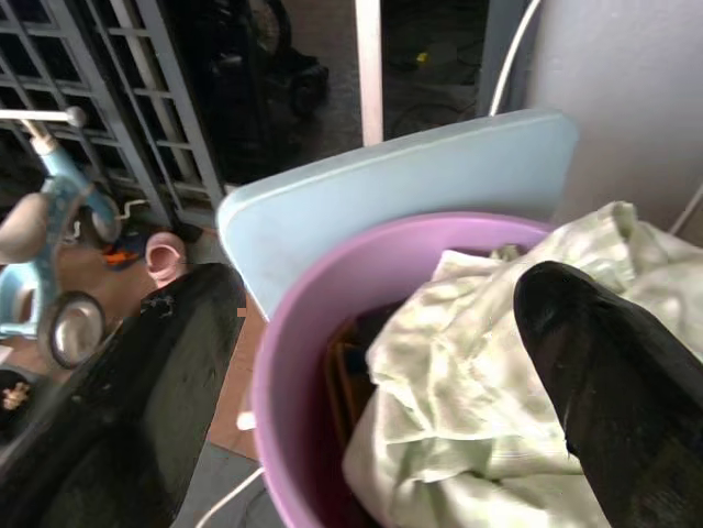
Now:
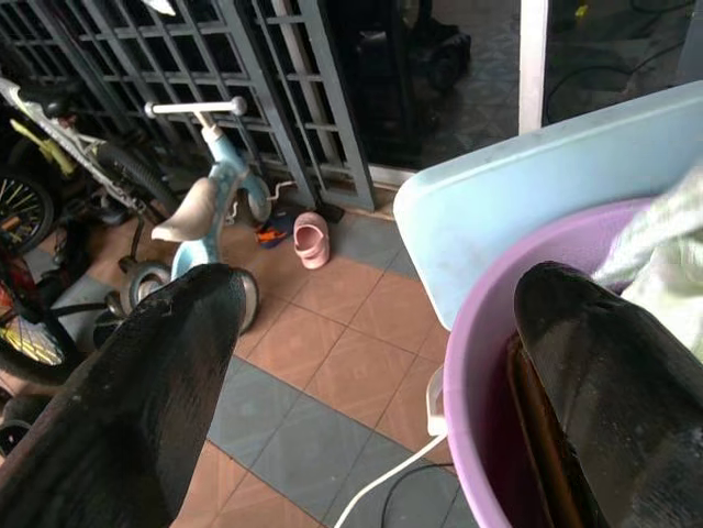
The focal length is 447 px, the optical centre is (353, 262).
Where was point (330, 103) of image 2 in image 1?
[181, 121]
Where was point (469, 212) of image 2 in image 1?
[286, 225]
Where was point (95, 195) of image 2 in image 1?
out of view
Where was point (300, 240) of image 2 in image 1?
[154, 261]
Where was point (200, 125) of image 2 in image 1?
[30, 135]
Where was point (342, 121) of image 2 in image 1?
[195, 140]
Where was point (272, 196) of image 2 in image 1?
[122, 215]
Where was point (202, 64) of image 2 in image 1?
[32, 68]
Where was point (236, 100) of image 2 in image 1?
[73, 110]
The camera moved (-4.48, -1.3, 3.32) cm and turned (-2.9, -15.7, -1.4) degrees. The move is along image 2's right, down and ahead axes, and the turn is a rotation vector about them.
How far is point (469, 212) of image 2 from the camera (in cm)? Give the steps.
Same point in image 1: (286, 225)
Lens distortion: small
Corrected for the turn = (286, 225) rotated by (2.9, 15.7, 1.4) degrees = (410, 202)
Parallax in x = 410 - 469 = -59 px
Pixels from centre = 410 - 353 = 57 px
Depth = (focal length * move right - pixels from centre * move ahead) / parallax = (447 * (-4.48) - 57 * 3.32) / (-59) = (-2002.56 - 189.24) / (-59) = -2191.8 / (-59) = 37.1 cm
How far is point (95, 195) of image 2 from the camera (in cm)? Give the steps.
Same point in image 1: out of view, so can't triangulate
Depth by eye: about 155.7 cm
